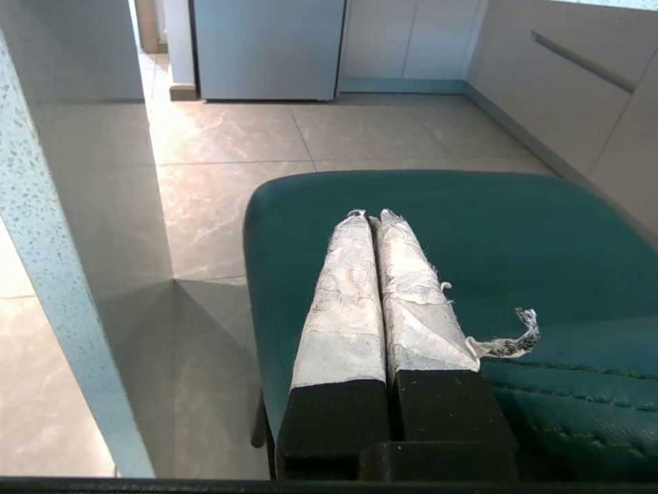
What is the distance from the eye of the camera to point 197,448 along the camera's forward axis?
85.7cm

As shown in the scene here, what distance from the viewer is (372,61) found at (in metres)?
2.237

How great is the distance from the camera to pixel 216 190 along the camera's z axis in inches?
60.53

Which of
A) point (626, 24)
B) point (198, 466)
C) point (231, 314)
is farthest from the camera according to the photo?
point (626, 24)

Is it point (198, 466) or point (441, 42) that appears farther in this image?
point (441, 42)

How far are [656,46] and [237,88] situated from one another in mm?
1560

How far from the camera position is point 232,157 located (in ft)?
5.604

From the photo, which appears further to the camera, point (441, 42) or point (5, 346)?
point (441, 42)

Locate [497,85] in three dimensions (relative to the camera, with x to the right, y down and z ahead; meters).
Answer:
(0.754, -0.720, 1.986)

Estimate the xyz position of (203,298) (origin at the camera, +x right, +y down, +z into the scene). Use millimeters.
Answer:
(-324, 135, 1154)

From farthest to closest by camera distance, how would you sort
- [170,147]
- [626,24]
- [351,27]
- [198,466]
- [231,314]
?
[351,27] > [170,147] > [626,24] > [231,314] > [198,466]

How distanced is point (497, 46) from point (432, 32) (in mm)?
382

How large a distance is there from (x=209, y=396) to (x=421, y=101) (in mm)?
1822

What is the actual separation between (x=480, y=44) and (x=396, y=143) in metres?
0.676

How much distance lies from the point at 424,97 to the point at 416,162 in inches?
25.66

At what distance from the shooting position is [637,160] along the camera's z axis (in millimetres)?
1396

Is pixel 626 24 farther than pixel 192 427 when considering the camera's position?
Yes

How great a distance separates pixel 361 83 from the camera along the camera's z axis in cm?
229.5

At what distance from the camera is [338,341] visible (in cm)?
8.6

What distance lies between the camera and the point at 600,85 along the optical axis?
1488mm

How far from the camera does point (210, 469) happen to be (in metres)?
0.829

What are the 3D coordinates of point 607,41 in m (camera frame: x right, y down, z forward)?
(0.911, -0.671, 1.444)

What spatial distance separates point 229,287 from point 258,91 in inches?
46.98
